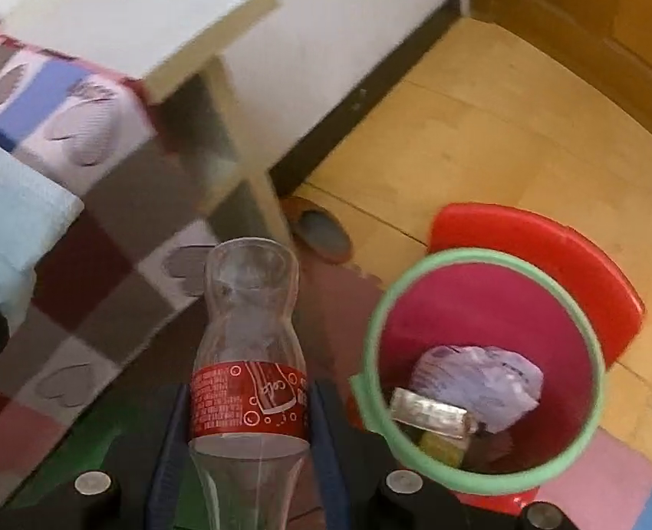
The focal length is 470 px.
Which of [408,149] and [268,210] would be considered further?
[408,149]

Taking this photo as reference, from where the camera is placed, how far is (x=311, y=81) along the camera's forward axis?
1.072 meters

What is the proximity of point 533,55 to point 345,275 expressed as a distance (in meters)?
1.043

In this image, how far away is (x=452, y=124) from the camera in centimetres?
125.7

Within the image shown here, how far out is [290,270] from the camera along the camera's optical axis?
5.43 inches

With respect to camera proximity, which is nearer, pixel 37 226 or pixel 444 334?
pixel 37 226

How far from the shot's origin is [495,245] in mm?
517

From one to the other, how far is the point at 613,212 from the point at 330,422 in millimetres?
1209

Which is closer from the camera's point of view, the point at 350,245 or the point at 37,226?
the point at 37,226

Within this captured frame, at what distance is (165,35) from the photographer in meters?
0.303

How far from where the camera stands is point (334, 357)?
95.8 cm

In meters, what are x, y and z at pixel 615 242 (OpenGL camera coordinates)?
(0.714, 0.055, -0.997)

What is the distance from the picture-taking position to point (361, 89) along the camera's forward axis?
123.9 cm

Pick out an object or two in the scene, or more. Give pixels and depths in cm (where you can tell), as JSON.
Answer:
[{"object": "empty clear plastic bottle", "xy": [250, 372]}, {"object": "checked cover", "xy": [74, 237]}, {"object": "flat wrapper", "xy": [429, 414], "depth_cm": 49.6}, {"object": "bin", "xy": [482, 341], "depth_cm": 57.0}]

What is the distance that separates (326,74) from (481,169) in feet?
1.507

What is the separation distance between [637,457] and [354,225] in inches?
32.78

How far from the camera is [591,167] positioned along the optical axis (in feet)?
3.670

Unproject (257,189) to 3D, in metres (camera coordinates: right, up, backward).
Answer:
(-0.070, 0.079, -0.481)
